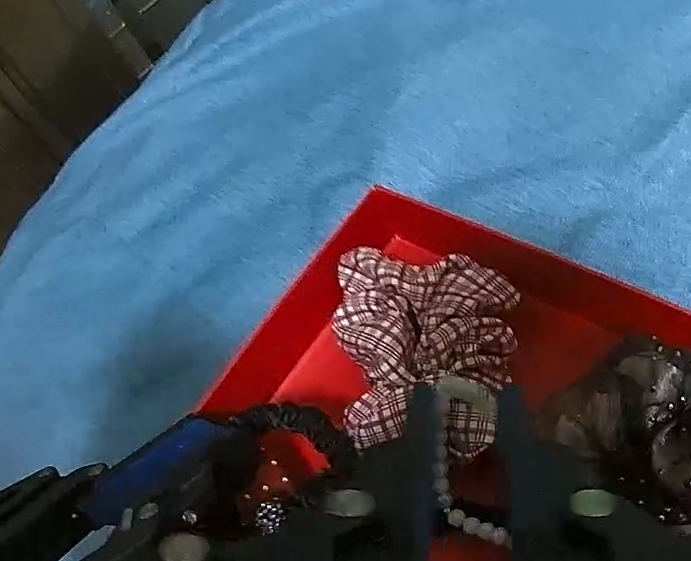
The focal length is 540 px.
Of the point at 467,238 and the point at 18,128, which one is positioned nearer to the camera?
the point at 467,238

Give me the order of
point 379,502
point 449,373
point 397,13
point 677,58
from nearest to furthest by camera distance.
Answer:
point 379,502, point 449,373, point 677,58, point 397,13

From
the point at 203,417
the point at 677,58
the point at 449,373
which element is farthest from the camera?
the point at 677,58

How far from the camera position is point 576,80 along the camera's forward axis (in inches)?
10.08

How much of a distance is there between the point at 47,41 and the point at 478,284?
780mm

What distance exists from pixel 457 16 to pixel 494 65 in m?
0.067

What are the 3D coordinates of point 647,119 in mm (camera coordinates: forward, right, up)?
(224, 147, 80)

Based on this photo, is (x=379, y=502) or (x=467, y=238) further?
(x=467, y=238)

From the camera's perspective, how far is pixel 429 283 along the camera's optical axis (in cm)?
18.9

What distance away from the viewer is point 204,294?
278mm

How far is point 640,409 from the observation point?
12.5cm

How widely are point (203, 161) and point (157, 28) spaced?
0.587m

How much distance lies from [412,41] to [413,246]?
17.1 cm

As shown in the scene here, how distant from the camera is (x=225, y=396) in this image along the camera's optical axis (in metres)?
0.203

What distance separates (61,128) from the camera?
0.738 meters

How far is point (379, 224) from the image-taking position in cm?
23.0

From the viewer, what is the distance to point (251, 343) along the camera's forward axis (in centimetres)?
20.4

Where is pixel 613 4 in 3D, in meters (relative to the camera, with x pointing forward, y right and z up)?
(0.276, 0.164, 0.179)

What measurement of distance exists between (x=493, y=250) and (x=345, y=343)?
65mm

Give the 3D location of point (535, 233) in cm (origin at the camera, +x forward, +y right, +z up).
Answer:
(21.7, 8.1, 2.0)

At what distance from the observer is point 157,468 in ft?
0.526

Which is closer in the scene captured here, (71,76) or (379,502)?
(379,502)

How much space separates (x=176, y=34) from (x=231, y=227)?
0.674 meters
